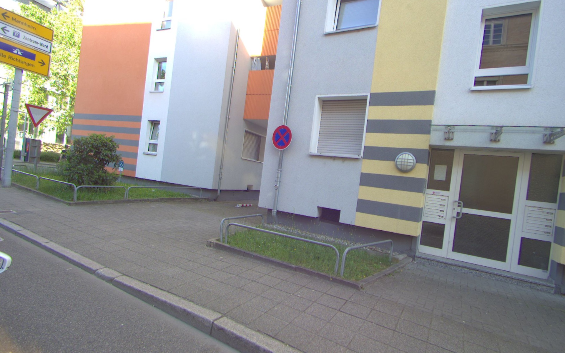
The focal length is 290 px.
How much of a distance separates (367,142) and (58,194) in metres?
8.95

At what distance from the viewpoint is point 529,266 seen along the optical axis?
518 cm

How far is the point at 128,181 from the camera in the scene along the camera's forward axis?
1424 centimetres

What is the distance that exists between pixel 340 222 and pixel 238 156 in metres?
7.52

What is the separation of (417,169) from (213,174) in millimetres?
8254

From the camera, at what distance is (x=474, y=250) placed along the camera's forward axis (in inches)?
219

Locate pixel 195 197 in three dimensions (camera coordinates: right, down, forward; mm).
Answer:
(-3581, 502, 11744)

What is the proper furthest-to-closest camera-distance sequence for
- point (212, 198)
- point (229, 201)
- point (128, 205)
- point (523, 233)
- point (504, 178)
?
point (229, 201)
point (212, 198)
point (128, 205)
point (504, 178)
point (523, 233)

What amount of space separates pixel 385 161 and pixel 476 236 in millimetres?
2176

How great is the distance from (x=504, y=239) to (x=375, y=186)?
245cm

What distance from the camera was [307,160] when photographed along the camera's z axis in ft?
22.9

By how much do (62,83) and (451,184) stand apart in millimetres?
39740

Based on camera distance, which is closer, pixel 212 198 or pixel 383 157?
pixel 383 157

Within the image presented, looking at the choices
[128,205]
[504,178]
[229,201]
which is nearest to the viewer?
[504,178]

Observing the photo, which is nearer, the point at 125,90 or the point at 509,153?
the point at 509,153

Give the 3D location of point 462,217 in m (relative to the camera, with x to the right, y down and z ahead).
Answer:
(3.48, 0.62, 5.64)

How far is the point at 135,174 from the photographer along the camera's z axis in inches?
541

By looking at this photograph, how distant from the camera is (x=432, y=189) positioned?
236 inches

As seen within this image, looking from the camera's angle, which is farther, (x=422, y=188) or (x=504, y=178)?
(x=504, y=178)

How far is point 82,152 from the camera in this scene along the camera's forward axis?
9652mm

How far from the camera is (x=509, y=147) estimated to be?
16.7 ft

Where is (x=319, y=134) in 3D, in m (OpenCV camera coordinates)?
(0.88, -1.19, 7.15)

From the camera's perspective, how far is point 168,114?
13.0m
